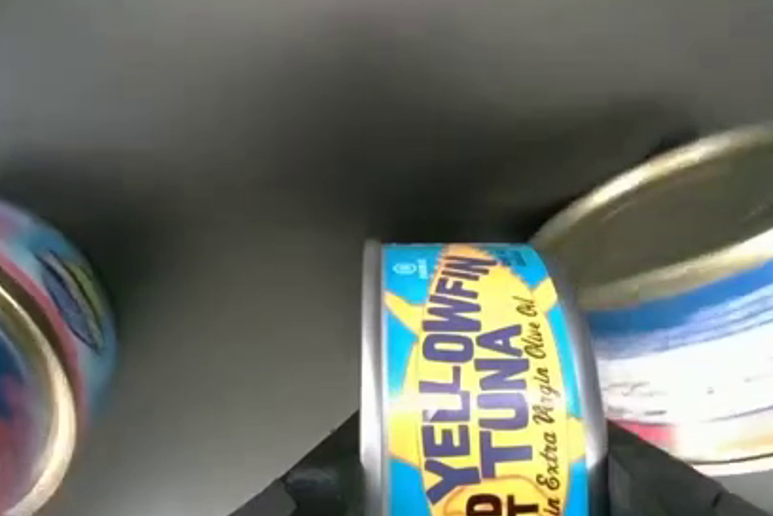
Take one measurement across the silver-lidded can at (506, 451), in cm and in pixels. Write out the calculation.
Actual span ≈ 3.3 cm
Opposite edges: (360, 451), (603, 451)
Span in the image = 603 - 360 = 243 px
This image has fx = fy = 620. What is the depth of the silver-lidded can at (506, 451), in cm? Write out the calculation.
Distance from the camera = focal length * actual span / span in the image = 620 * 3.3 / 243 = 8.4 cm
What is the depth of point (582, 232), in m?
0.160
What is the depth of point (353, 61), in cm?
16.5
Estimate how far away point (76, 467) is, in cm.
21.0
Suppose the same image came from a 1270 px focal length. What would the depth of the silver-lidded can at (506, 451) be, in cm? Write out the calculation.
Distance from the camera = focal length * actual span / span in the image = 1270 * 3.3 / 243 = 17.2 cm
